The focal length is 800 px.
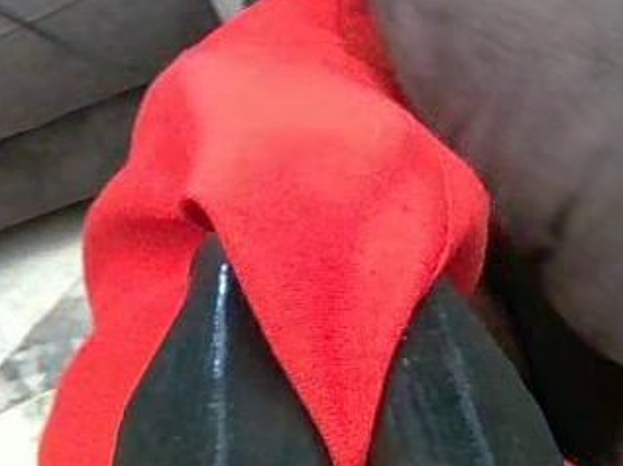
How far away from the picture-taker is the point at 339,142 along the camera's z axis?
0.265 feet

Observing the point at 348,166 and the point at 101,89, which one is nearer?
the point at 348,166

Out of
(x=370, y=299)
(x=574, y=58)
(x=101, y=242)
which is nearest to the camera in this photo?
(x=370, y=299)

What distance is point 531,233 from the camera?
0.224m

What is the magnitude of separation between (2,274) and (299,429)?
1012 mm

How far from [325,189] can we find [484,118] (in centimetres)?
16.0

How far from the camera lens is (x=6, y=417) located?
84.3cm

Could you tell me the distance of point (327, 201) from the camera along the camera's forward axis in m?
0.074

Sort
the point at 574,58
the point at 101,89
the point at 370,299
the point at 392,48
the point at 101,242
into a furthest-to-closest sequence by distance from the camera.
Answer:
the point at 101,89, the point at 392,48, the point at 574,58, the point at 101,242, the point at 370,299

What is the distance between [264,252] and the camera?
6.8 cm

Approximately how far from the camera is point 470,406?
0.210ft

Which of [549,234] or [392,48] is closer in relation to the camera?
[549,234]

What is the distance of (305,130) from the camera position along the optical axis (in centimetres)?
8.1

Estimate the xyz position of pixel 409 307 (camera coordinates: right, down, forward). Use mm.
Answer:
(8, 6, 69)

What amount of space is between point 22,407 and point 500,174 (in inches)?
29.49

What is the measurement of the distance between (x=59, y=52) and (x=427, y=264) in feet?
2.477

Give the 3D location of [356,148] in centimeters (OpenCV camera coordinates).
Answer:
(0.4, -0.9, 8.1)

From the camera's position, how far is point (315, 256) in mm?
69

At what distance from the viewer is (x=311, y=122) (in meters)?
0.083

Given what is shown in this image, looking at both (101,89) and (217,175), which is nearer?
(217,175)

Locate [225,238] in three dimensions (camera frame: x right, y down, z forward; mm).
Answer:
(-8, 1, 70)

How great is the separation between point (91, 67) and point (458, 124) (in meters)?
0.620

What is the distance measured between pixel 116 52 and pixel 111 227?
67.6 centimetres
